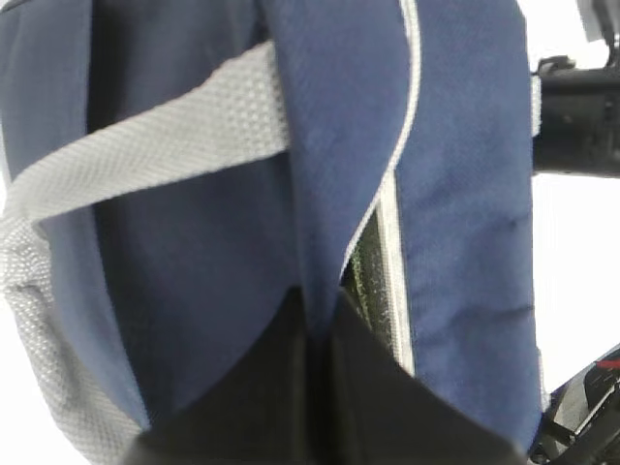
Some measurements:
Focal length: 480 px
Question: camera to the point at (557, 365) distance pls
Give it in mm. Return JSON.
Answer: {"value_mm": 540}

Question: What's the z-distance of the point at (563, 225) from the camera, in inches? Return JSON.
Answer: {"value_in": 20.3}

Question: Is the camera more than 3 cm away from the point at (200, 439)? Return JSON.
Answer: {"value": true}

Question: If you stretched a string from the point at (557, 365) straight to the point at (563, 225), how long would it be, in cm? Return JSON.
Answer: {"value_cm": 16.0}

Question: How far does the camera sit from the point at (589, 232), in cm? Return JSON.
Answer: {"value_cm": 54.1}

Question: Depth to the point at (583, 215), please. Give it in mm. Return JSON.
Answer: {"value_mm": 533}

